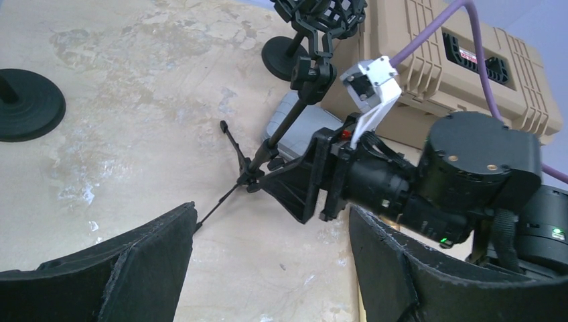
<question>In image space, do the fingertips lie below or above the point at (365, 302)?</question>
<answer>above</answer>
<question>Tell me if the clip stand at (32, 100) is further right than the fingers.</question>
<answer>no</answer>
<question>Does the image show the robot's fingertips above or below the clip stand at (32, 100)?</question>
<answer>below</answer>
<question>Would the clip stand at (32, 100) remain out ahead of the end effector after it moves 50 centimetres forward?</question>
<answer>no</answer>
